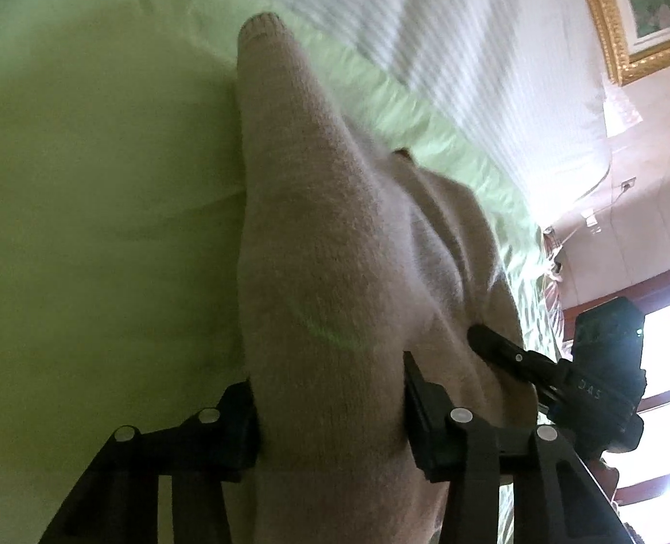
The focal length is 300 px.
Operator: What's the distance from my viewpoint to the pink knitted sweater near (322, 256)?
A: 9.1 centimetres
B: 1.1 centimetres
C: 4.4 centimetres
D: 2.2 centimetres
Robot: A
Operator: At what distance from the camera does the spot at pixel (384, 432) appear?
A: 20.0 centimetres
B: 12.6 centimetres
C: 8.0 centimetres
Robot: C
Operator: I need to know which is nearer the camera, the spot at pixel (564, 202) or the spot at pixel (338, 479).
A: the spot at pixel (338, 479)
B: the spot at pixel (564, 202)
Robot: A
Operator: How far back from the spot at pixel (206, 165) is the spot at pixel (428, 66) along the optical axis?
A: 4.5 centimetres
B: 9.3 centimetres
Robot: B
Operator: Would you say the spot at pixel (85, 297) or the spot at pixel (226, 353) is farther from the camera?
A: the spot at pixel (85, 297)
B: the spot at pixel (226, 353)
Robot: B
Operator: Could you work out the distance between the spot at pixel (226, 353) and the pink knitted sweater near (322, 256)?
A: 6.7 centimetres
B: 4.4 centimetres
Robot: A
Operator: Could you work out the distance between the spot at pixel (428, 66) and the spot at pixel (338, 479)?
A: 31.5 centimetres
B: 52.6 centimetres
Robot: A
